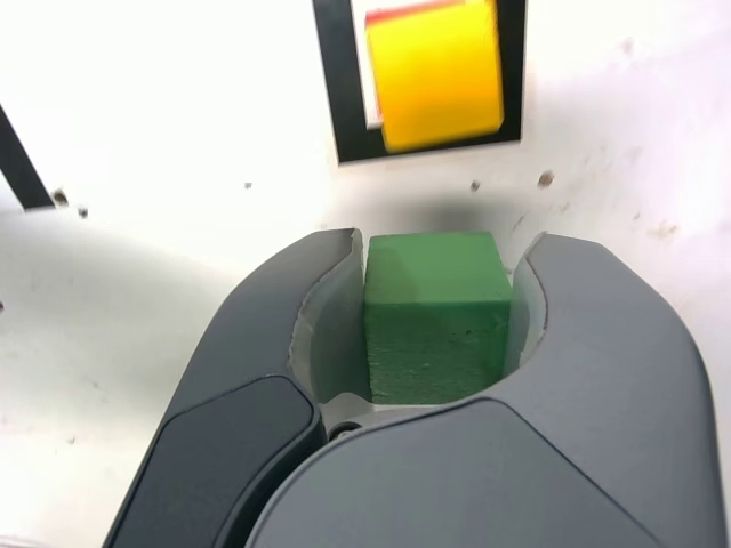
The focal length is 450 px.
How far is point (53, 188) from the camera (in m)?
0.254
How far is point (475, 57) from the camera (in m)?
0.142
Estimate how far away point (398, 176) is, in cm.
24.5
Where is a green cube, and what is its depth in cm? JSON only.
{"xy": [455, 325], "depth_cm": 11.8}
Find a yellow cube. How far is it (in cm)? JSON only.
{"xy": [435, 57], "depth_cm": 14.3}
